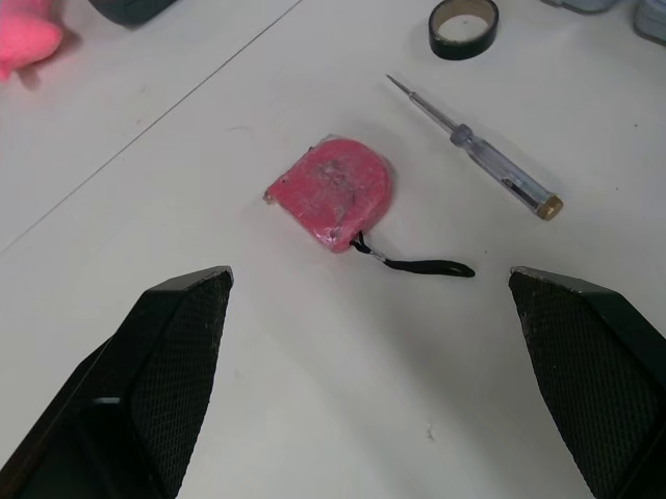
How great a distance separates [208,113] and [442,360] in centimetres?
22.4

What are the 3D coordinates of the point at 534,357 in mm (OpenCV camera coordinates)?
(45, 24, 91)

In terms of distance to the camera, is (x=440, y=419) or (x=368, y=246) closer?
(x=440, y=419)

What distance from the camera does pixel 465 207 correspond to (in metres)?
0.216

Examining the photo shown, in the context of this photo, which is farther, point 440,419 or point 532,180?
point 532,180

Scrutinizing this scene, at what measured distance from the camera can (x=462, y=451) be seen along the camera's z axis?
17.3 centimetres

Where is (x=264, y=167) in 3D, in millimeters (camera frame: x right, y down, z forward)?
(-44, -51, 256)

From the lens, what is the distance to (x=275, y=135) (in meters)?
0.264

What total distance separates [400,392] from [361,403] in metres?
0.019

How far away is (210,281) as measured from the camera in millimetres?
88

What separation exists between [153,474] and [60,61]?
1.346 ft

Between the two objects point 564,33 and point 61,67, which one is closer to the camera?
point 564,33

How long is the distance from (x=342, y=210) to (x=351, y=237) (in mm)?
15

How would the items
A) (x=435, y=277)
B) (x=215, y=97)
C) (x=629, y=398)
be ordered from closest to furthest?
(x=629, y=398), (x=435, y=277), (x=215, y=97)

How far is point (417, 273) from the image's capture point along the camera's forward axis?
0.686 ft

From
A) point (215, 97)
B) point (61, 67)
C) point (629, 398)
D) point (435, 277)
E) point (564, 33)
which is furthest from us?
point (61, 67)

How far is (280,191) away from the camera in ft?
0.745

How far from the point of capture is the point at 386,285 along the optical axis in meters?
0.211

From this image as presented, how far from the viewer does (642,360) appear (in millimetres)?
61

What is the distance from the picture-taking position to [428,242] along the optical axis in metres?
0.214

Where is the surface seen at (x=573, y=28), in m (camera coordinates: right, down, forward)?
(0.142, -0.131, 0.239)

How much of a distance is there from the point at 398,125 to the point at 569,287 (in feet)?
0.607

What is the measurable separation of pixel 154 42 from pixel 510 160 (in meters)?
0.294
